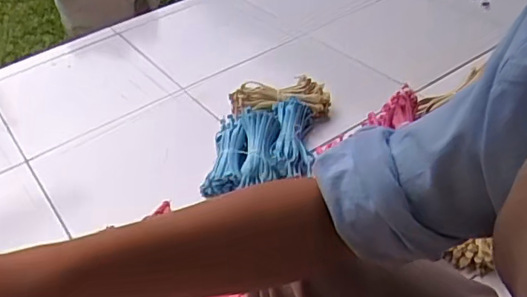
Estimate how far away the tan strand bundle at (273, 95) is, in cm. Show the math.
Edge pixels: (229, 94), (331, 99)
Actual size ≈ 22.9 cm
Apparent size = √((331 − 229)² + (99 − 94)²) = 102 px
Focal length ≈ 530 px
Distance = focal length × actual size / apparent size = 530 × 22.9 / 102 = 119.0 cm
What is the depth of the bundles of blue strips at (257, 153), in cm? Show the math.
Edge pixels: (200, 186), (314, 160)
Actual size ≈ 23.7 cm
Apparent size = √((314 − 200)² + (186 − 160)²) = 117 px
Distance = focal length × actual size / apparent size = 530 × 23.7 / 117 = 107.4 cm
